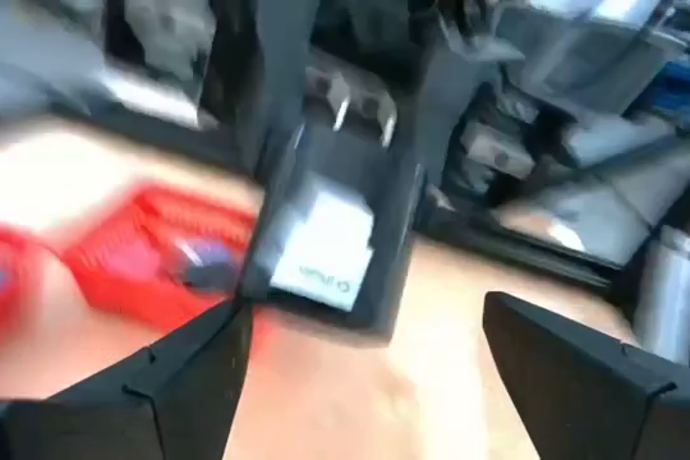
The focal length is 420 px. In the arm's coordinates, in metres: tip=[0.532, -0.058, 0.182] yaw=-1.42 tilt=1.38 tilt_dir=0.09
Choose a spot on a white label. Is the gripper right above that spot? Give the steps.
White label: pixel (325, 261)
Where the gripper would land: (367, 306)
Gap right in the image ~ -0.014 m
Gap up in the image ~ -0.001 m
Image right, in the arm's axes = (cos(yaw), sin(yaw)) = (cos(-1.42), sin(-1.42)) = (0.150, -0.989)
Image up, in the arm's axes = (-sin(yaw), cos(yaw)) = (0.989, 0.150)
Move = gap right * image right + gap up * image up = -0.014 * (0.150, -0.989) + (-0.001) * (0.989, 0.150) = (-0.003, 0.014) m
Goal = tip + move = (0.532, -0.058) + (-0.003, 0.014) = (0.529, -0.044) m
Distance to move = sqrt((-0.003)**2 + 0.014**2) = 0.014 m
Lined up (within 0.02 m)? 0.014 < 0.02, so yes
